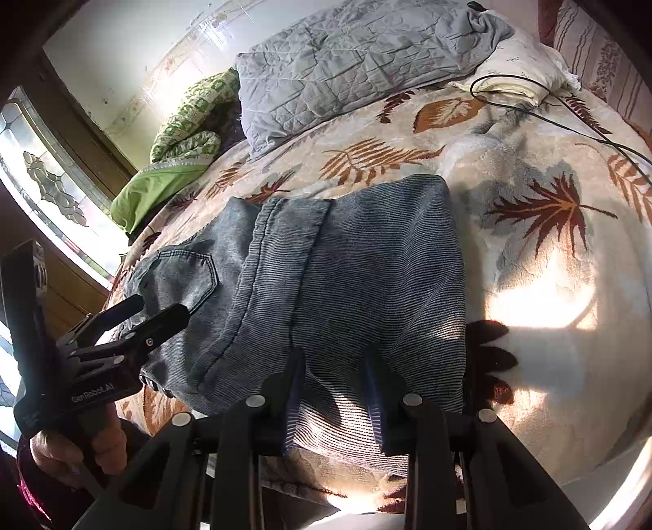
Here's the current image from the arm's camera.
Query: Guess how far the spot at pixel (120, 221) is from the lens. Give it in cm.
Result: 58.1 centimetres or so.
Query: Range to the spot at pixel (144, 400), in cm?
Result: Maybe 22.5 centimetres.
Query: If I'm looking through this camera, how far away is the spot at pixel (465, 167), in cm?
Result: 16.8 centimetres from the camera.
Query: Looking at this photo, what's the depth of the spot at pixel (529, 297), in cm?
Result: Somewhere near 11.1 centimetres.
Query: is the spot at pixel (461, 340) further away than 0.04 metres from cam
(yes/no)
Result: yes
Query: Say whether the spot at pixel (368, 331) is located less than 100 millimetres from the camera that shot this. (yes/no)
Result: no
